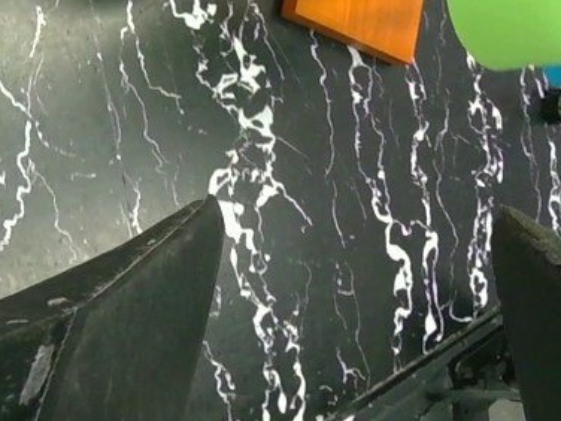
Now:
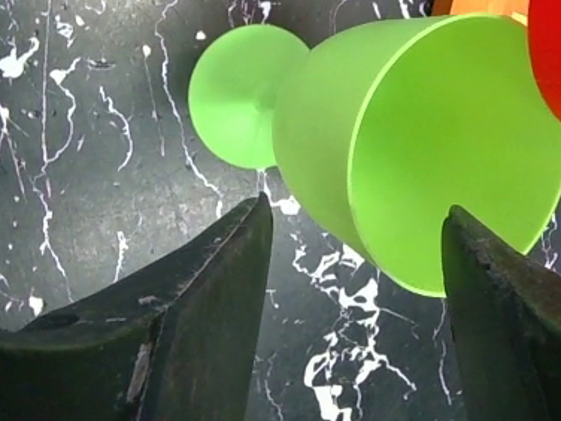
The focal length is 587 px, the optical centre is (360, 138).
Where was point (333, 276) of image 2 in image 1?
[232, 95]
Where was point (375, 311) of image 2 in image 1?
[271, 138]
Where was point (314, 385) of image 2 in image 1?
[218, 198]
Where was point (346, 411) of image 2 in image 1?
[249, 232]
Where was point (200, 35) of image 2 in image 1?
out of view
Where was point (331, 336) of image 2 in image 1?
[233, 153]
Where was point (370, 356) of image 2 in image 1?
[269, 181]
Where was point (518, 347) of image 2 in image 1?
on the gripper
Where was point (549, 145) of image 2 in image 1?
out of view
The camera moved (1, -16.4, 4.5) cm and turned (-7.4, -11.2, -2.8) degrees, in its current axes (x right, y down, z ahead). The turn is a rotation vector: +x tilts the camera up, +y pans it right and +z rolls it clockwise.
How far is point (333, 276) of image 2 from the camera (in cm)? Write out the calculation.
Match in image 1: (232, 95)
Lens distortion: small
Corrected for the turn = (232, 95) rotated by (7.4, 11.2, 2.8) degrees = (352, 16)
Parallax in y = 16 - 276 = -260 px
Pixels from centre = 16 - 138 = -122 px
Depth = (focal length * move down - pixels from centre * move ahead) / parallax = (587 * (-16.4) - (-122) * 4.5) / (-260) = (-9626.8 - (-549)) / (-260) = -9077.8 / (-260) = 34.9 cm
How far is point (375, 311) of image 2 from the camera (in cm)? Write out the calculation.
Match in image 1: (271, 138)
Lens distortion: small
Corrected for the turn = (271, 138) rotated by (7.4, 11.2, 2.8) degrees = (388, 60)
Parallax in y = 60 - 311 = -251 px
Pixels from centre = 60 - 138 = -78 px
Depth = (focal length * move down - pixels from centre * move ahead) / parallax = (587 * (-16.4) - (-78) * 4.5) / (-251) = (-9626.8 - (-351)) / (-251) = -9275.8 / (-251) = 37.0 cm
